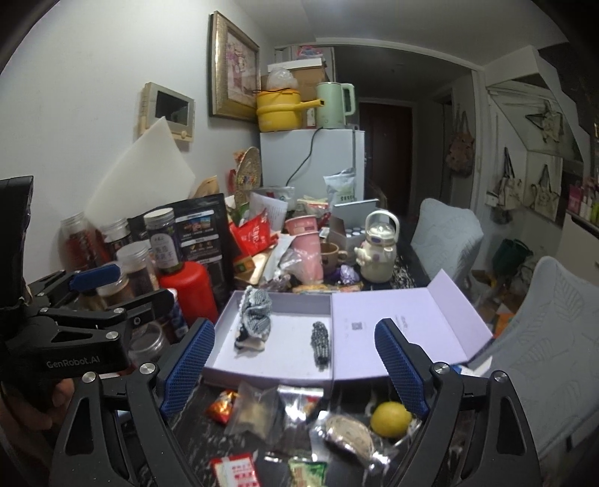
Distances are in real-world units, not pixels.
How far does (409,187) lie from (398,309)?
12.356 ft

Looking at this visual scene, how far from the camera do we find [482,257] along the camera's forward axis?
1621 mm

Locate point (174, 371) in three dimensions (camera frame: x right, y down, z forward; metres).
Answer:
(-0.047, 0.045, 0.073)

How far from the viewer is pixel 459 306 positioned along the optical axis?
338 millimetres

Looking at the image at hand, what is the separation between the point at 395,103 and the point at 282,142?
10.512 feet

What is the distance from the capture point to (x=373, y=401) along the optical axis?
0.307m

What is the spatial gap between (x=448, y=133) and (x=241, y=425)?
334.4 cm

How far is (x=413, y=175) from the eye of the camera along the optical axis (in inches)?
131.65

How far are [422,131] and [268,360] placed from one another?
381.1 centimetres

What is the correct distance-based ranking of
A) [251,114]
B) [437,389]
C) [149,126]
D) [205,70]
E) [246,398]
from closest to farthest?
[437,389] → [246,398] → [149,126] → [205,70] → [251,114]

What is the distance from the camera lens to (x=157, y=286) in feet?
1.134

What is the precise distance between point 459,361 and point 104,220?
0.707 meters

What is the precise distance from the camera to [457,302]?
34.8 cm

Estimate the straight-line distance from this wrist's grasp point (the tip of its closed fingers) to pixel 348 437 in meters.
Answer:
0.228

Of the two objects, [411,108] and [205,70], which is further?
[411,108]

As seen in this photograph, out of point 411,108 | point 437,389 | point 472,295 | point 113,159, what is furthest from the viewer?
point 411,108

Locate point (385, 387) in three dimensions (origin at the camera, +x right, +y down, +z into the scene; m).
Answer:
(0.156, 0.227, 0.329)

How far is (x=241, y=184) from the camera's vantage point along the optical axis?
73.1 cm

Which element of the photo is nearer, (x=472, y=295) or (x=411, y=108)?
(x=472, y=295)

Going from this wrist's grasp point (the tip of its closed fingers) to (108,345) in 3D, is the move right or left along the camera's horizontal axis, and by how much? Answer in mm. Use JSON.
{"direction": "left", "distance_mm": 87}

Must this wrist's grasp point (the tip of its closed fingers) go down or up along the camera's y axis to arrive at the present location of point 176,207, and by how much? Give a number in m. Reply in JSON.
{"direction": "up", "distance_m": 0.138}

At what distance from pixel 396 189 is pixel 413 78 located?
2085mm

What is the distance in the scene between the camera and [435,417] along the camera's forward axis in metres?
0.049

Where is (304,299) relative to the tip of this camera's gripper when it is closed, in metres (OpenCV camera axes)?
(0.020, 0.060, 0.373)

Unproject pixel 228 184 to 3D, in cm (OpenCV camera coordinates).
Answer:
(-29.2, -31.0, 95.1)

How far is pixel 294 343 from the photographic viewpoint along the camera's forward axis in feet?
1.436

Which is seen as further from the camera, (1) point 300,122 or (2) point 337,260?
(1) point 300,122
